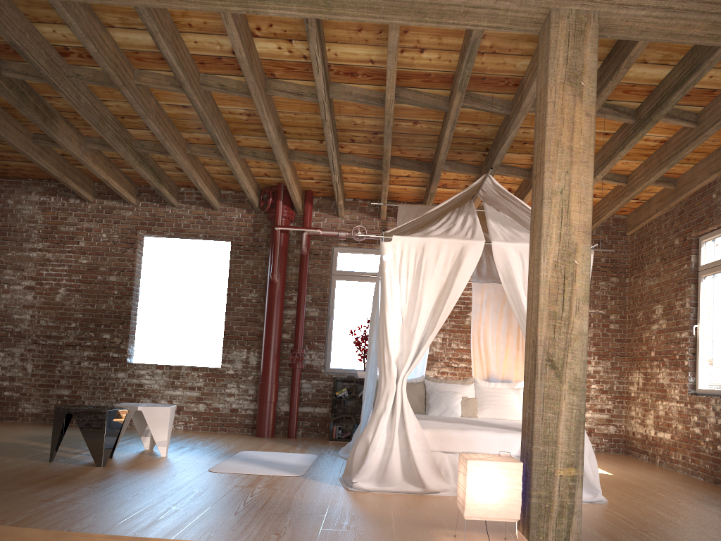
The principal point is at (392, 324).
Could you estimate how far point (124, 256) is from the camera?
866cm

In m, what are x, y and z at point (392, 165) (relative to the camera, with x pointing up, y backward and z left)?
(1.85, -7.23, 0.00)

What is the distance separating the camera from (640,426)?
8.14 m

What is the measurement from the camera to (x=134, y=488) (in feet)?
14.9

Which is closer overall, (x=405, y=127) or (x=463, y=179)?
(x=405, y=127)

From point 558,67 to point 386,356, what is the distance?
2529 mm

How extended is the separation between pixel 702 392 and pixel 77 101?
700 centimetres

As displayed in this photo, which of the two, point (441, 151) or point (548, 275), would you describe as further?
point (441, 151)

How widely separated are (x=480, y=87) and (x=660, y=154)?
7.57 ft

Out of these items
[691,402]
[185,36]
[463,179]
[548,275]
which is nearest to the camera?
[548,275]

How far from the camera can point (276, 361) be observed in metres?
8.33

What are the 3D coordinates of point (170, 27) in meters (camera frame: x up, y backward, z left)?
(2.28, -4.78, 1.71)

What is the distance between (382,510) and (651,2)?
11.8 feet

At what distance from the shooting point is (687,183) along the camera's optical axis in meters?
7.16

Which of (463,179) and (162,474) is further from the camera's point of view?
(463,179)

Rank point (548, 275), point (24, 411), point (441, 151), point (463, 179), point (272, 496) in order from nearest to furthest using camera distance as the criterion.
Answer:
point (548, 275), point (272, 496), point (441, 151), point (463, 179), point (24, 411)

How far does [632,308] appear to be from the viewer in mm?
8628

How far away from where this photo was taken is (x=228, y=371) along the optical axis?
8570 mm

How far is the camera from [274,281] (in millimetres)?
8266

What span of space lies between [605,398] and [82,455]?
21.5 ft

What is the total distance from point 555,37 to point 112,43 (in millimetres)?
3633

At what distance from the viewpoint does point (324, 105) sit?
5512 mm

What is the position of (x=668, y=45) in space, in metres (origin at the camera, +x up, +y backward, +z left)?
(2.15, -4.80, -2.13)
